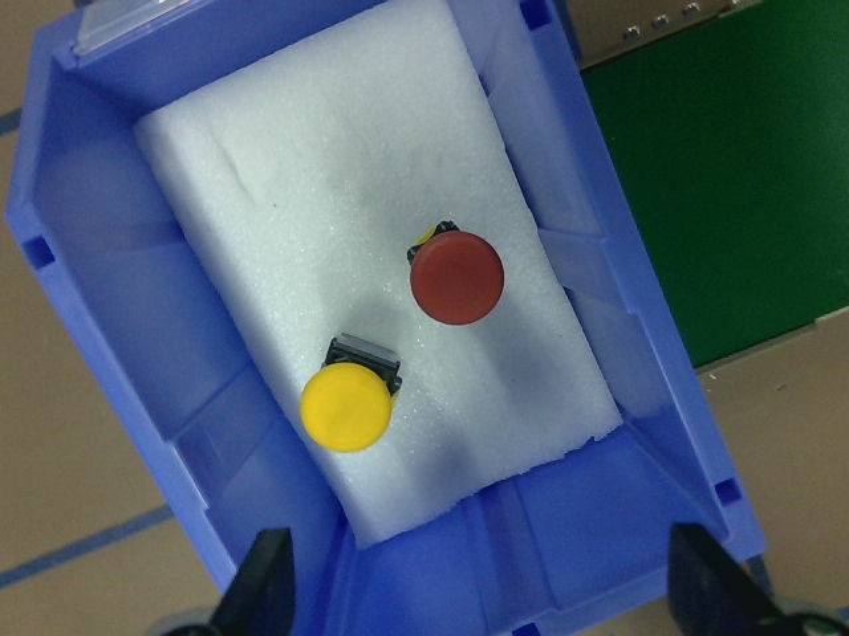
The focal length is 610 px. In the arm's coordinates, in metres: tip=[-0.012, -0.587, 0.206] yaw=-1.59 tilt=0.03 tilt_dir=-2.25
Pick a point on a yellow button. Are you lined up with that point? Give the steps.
Yellow button: at (346, 403)
Going straight down, the gripper lands at: (447, 384)
Error right in the picture ≈ -0.045 m
Error up in the picture ≈ 0.011 m, after correcting for the viewing angle (in raw pixels, the point is below the landing spot)
Picture right, in the arm's axes = (cos(yaw), sin(yaw)) = (cos(-1.59), sin(-1.59)) = (-0.019, -1.000)
Picture up, in the arm's axes = (-sin(yaw), cos(yaw)) = (1.000, -0.019)
Move = error right × picture right + error up × picture up = -0.045 × (-0.019, -1.000) + 0.011 × (1.000, -0.019) = (0.012, 0.045) m
Target = tip + move = (-0.012, -0.587) + (0.012, 0.045) = (0.000, -0.542) m
Length of the move = √(0.012² + 0.045²) = 0.047 m
Lined up (within 0.02 m)? 0.047 ≥ 0.02, so no
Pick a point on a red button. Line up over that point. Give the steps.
Red button: at (458, 272)
Going straight down, the gripper lands at: (447, 384)
Error right in the picture ≈ 0.002 m
Error up in the picture ≈ 0.065 m
Picture right, in the arm's axes = (cos(yaw), sin(yaw)) = (cos(-1.59), sin(-1.59)) = (-0.019, -1.000)
Picture up, in the arm's axes = (-sin(yaw), cos(yaw)) = (1.000, -0.019)
Move = error right × picture right + error up × picture up = 0.002 × (-0.019, -1.000) + 0.065 × (1.000, -0.019) = (0.065, -0.003) m
Target = tip + move = (-0.012, -0.587) + (0.065, -0.003) = (0.053, -0.590) m
Length of the move = √(0.065² + (-0.003)²) = 0.065 m
Lined up before moving (within 0.02 m)? 0.065 ≥ 0.02, so no
